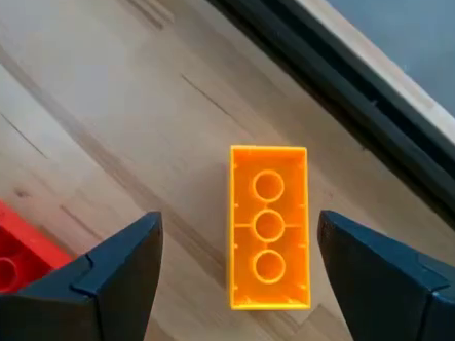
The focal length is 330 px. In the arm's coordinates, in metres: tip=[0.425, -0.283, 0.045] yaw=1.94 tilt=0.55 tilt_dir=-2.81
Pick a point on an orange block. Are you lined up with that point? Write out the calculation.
Orange block: at (269, 207)
Where the gripper would land: (237, 227)
Error right in the picture ≈ 0.013 m
Error up in the picture ≈ 0.008 m
Picture right, in the arm's axes = (cos(yaw), sin(yaw)) = (cos(1.94), sin(1.94)) = (-0.361, 0.933)
Picture up, in the arm's axes = (-sin(yaw), cos(yaw)) = (-0.933, -0.361)
Move = error right × picture right + error up × picture up = 0.013 × (-0.361, 0.933) + 0.008 × (-0.933, -0.361) = (-0.012, 0.009) m
Goal = tip + move = (0.425, -0.283) + (-0.012, 0.009) = (0.413, -0.274) m
Length of the move = √((-0.012)² + 0.009²) = 0.015 m
Lined up (within 0.02 m)? 0.015 < 0.02, so yes
